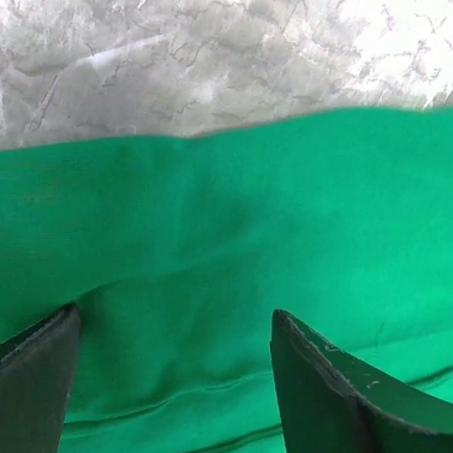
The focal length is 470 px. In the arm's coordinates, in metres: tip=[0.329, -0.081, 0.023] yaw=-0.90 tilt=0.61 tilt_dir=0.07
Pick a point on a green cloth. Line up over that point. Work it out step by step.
Green cloth: pixel (413, 234)
Where the gripper would land: (161, 301)
Gap right in the picture ≈ 0.102 m
Gap up in the picture ≈ 0.015 m
Picture right, in the arm's axes = (cos(yaw), sin(yaw)) = (cos(-0.90), sin(-0.90)) = (0.622, -0.783)
Picture up, in the arm's axes = (-sin(yaw), cos(yaw)) = (0.783, 0.622)
Move = gap right · picture right + gap up · picture up = 0.102 · (0.622, -0.783) + 0.015 · (0.783, 0.622) = (0.075, -0.071) m
Goal = tip + move = (0.329, -0.081) + (0.075, -0.071) = (0.404, -0.152) m
Length of the move = √(0.075² + (-0.071)²) = 0.103 m
Lined up before the move (within 0.02 m)? 0.103 ≥ 0.02, so no
